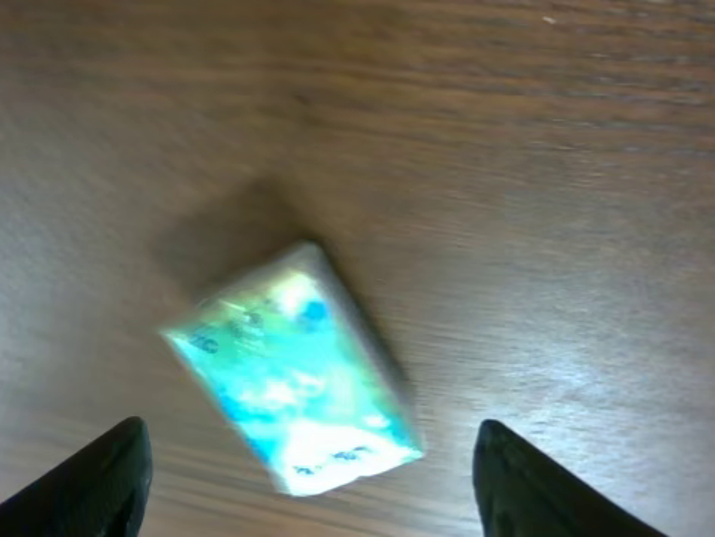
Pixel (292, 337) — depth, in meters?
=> 0.15
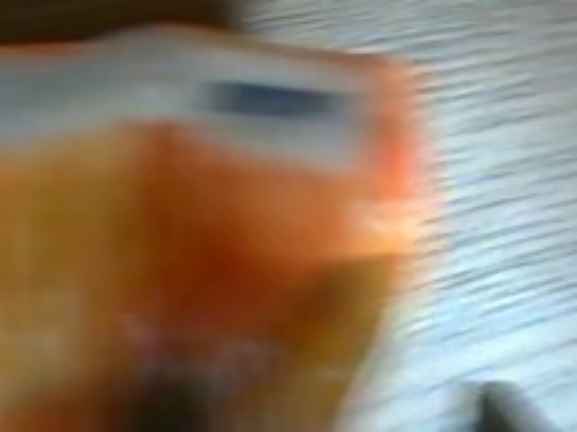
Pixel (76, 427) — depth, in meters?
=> 0.09
